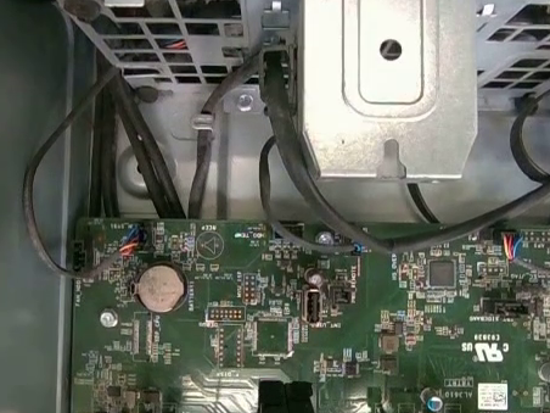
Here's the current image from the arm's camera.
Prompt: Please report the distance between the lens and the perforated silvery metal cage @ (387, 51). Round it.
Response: Roughly 0.13 meters

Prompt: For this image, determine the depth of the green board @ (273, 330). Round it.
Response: Roughly 0.21 meters

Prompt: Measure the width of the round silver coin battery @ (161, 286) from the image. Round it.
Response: Roughly 0.02 meters

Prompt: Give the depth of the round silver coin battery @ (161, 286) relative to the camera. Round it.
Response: Roughly 0.21 meters

